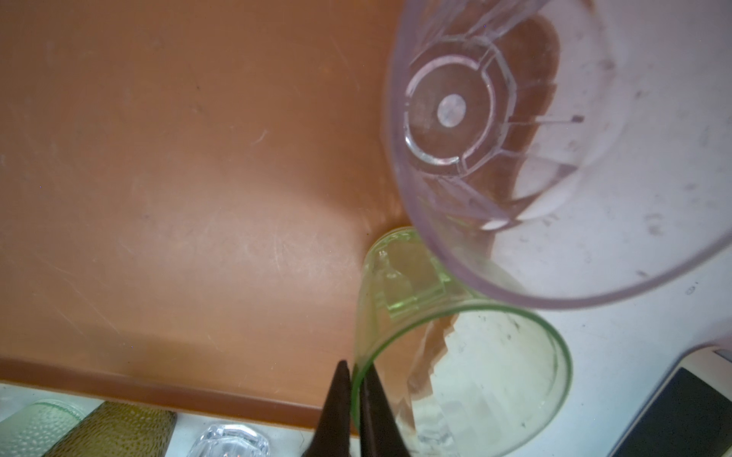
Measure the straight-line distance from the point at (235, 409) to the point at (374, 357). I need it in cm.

17 cm

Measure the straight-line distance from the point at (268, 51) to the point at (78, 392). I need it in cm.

25 cm

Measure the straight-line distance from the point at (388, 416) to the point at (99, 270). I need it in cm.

19 cm

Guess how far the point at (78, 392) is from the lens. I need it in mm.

180 mm

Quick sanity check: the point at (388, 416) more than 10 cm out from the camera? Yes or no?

no

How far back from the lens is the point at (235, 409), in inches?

8 in

